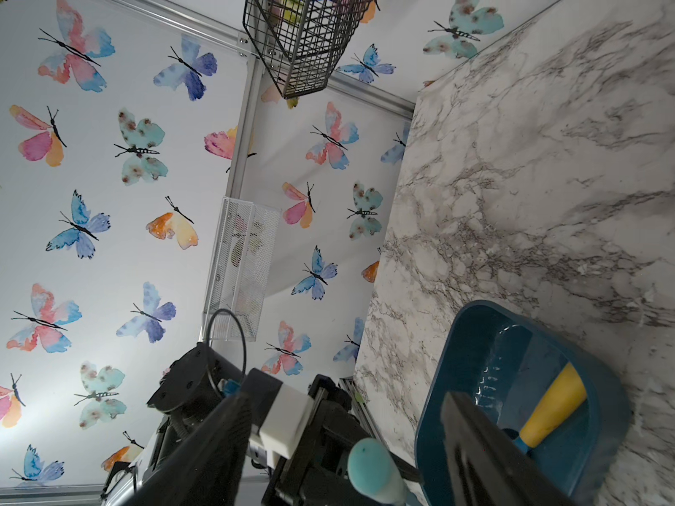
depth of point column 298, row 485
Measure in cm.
19.6

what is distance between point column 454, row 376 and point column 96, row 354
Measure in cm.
79.4

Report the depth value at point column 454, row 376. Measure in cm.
36.5

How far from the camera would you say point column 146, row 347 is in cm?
70.3

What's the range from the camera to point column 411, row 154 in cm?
65.5

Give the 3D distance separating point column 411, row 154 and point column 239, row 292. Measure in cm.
49.6

